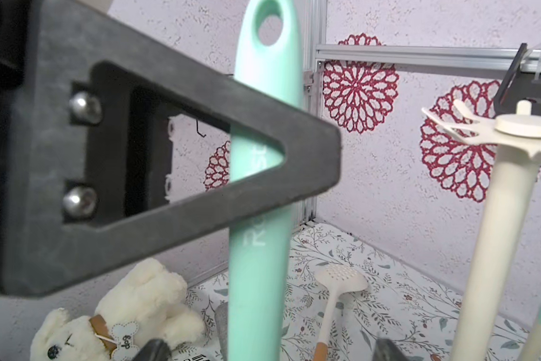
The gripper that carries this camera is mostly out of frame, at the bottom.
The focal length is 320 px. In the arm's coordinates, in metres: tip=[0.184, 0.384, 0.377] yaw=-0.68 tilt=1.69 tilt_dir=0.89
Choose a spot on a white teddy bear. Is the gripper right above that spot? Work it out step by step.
White teddy bear: at (84, 347)
Where the gripper would land: (271, 358)
Error right in the image ≈ -0.268 m
Error up in the image ≈ 0.258 m
Image right, in the arm's axes = (cos(yaw), sin(yaw)) = (cos(-0.68), sin(-0.68)) = (0.778, -0.629)
Image up, in the arm's axes = (-sin(yaw), cos(yaw)) = (0.629, 0.778)
Move = error right * image right + error up * image up = -0.268 * (0.778, -0.629) + 0.258 * (0.629, 0.778) = (-0.046, 0.369) m
New position = tip + move = (0.184, 0.384) + (-0.046, 0.369) = (0.138, 0.753) m
Distance to move = sqrt((-0.046)^2 + 0.369^2) = 0.372 m
Lined up (within 0.02 m)? 0.372 >= 0.02, so no
